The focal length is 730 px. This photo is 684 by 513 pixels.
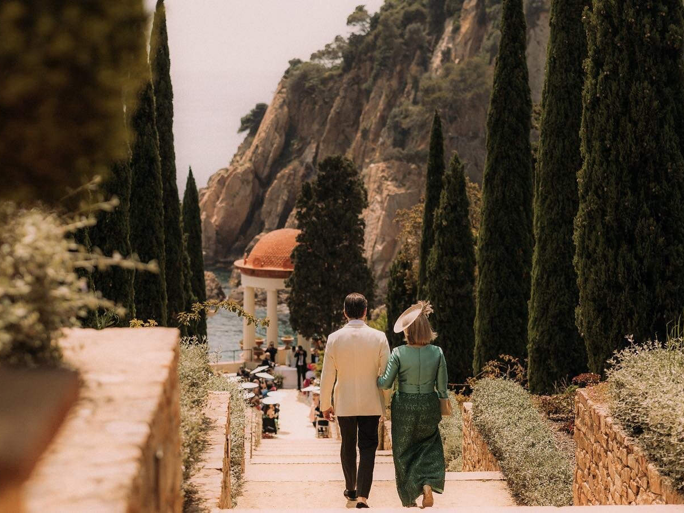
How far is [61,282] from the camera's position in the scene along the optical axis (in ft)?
9.18

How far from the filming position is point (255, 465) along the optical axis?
8394 mm

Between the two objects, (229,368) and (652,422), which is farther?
(229,368)

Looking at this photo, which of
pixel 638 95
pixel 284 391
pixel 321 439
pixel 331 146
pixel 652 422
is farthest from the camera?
pixel 331 146

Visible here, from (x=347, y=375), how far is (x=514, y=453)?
243cm

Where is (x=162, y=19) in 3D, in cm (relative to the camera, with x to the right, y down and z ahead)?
(-475, -629, 1943)

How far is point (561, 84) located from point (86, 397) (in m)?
11.1

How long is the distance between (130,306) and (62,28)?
963cm

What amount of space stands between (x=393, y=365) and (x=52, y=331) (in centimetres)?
345

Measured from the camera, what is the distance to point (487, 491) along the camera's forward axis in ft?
23.7

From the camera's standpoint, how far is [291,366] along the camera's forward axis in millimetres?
29196

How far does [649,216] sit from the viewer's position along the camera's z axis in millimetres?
8702

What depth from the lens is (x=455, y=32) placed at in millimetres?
55264

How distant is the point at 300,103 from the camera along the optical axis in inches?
2597

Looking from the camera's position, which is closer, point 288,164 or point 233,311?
point 233,311

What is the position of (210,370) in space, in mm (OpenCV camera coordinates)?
(-1333, 1158, 7442)

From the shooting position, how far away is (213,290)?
54895 millimetres

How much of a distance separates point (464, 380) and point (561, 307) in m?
7.46

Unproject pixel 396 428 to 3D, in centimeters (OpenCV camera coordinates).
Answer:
(44, 140, 592)

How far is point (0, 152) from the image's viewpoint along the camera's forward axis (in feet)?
8.29

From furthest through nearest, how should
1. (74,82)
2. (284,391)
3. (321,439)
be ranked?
(284,391), (321,439), (74,82)

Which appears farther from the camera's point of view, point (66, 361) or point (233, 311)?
point (233, 311)

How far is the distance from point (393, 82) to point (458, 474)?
174ft
